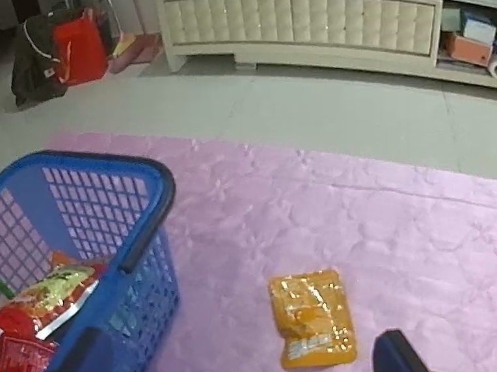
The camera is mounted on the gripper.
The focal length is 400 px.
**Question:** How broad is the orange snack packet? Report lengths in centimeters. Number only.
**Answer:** 6.2

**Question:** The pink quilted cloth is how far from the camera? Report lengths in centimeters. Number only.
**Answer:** 29.8

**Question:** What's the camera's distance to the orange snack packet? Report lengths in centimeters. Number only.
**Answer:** 30.6

